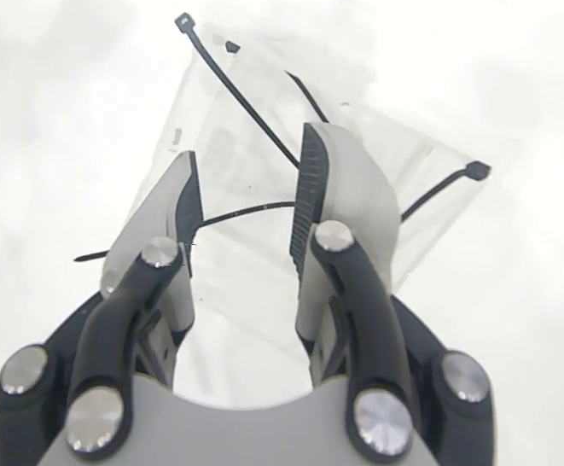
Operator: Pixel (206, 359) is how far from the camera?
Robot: 21.8 cm, roughly.
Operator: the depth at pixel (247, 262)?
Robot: 18.6 cm, roughly.
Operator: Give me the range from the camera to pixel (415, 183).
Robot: I'd estimate 15.6 cm.
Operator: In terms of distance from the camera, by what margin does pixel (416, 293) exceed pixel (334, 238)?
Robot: 9.0 cm.
